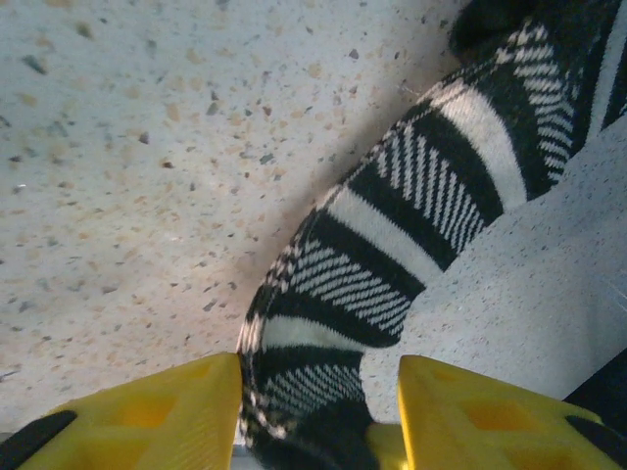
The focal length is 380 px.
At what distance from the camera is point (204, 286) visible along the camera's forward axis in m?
0.120

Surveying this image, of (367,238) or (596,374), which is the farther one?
(596,374)

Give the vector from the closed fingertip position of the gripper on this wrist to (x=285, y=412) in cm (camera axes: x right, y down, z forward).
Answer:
(-0.9, 1.7, 1.7)

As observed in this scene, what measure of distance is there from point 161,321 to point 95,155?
2.29 inches

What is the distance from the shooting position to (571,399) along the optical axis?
66.5 cm

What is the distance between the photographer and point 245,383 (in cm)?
10.4

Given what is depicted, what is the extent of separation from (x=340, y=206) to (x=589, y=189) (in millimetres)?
172

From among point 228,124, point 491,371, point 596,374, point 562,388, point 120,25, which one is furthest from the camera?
point 596,374

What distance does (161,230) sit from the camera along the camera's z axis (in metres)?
0.101

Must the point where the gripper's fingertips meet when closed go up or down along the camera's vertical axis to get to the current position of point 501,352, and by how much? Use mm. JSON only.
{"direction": "down", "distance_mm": 60}

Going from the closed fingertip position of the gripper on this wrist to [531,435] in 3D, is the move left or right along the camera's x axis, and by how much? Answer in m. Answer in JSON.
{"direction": "right", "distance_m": 0.032}

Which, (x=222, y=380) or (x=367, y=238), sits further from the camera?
(x=367, y=238)

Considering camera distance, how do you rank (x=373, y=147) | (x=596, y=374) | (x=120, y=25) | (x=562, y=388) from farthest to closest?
1. (x=596, y=374)
2. (x=562, y=388)
3. (x=373, y=147)
4. (x=120, y=25)

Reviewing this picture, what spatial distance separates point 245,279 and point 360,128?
0.060 metres

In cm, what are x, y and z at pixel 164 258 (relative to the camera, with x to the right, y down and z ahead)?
(-4.2, 0.7, 10.7)

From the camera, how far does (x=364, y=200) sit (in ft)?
0.381

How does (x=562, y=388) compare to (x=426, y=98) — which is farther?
(x=562, y=388)

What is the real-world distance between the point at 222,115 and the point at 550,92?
100 millimetres

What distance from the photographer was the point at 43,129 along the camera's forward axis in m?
0.076

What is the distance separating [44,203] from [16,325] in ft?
0.124

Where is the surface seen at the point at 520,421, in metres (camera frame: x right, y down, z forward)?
(0.035, 0.032, 0.065)

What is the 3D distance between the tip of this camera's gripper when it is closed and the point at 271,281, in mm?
30

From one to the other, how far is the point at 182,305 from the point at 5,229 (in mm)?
52

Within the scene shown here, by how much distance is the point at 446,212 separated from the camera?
0.131 m

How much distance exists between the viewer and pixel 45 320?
10.1 centimetres

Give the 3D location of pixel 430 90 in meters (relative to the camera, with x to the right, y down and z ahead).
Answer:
(0.035, -0.043, 0.114)

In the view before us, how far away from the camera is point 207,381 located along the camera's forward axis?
7.4cm
